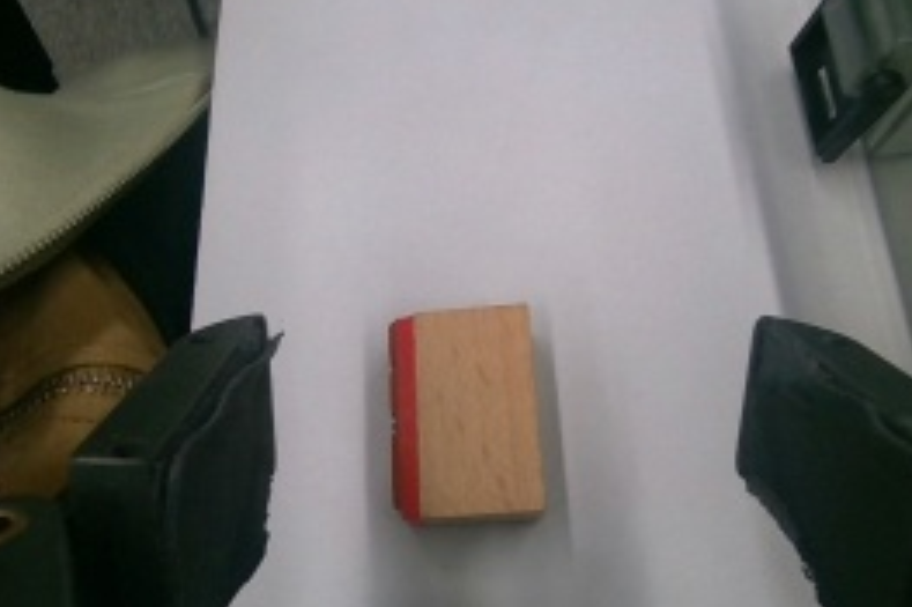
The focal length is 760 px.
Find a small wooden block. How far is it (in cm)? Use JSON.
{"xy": [466, 417], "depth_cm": 12.5}
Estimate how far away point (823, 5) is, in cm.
13.9
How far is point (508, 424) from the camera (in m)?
0.124
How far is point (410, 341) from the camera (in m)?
0.130
